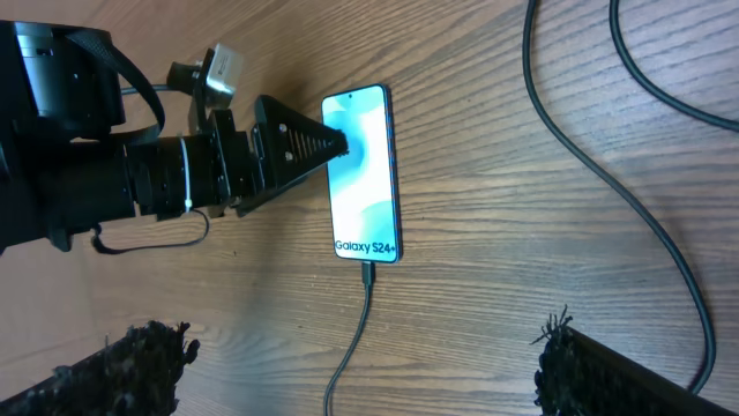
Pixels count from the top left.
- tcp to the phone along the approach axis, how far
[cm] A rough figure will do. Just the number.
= 26
